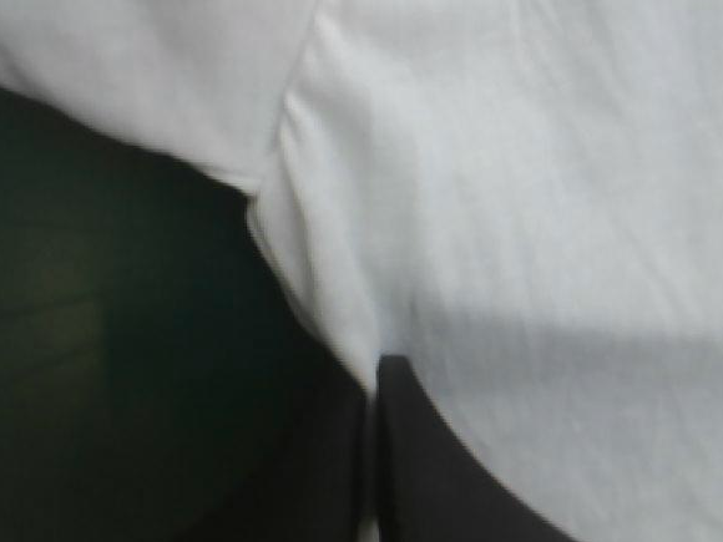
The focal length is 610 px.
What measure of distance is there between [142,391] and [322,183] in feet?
0.178

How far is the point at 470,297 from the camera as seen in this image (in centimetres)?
11.4

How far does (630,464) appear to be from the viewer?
0.128m

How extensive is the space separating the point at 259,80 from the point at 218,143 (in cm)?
1.3

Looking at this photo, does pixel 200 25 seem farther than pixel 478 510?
Yes

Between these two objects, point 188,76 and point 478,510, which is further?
point 188,76

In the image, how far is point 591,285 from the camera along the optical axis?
116 millimetres

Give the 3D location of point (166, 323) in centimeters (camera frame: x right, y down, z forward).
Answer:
(-3.7, 1.0, 11.9)

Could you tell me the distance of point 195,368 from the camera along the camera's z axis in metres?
0.121

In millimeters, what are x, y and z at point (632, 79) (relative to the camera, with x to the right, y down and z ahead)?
(49, -35, 110)

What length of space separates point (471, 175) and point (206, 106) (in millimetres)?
48

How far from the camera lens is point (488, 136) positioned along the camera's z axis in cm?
11.0

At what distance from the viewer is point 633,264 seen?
0.383ft

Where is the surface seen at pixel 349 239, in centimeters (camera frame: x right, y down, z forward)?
(-0.2, -0.6, 11.1)

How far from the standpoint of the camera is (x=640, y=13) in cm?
10.6

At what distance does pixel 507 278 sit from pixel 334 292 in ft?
0.105

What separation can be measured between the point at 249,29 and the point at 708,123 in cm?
8.4

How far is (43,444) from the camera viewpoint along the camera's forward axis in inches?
4.86

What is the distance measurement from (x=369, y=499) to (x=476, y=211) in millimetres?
56

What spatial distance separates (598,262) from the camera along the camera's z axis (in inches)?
4.56
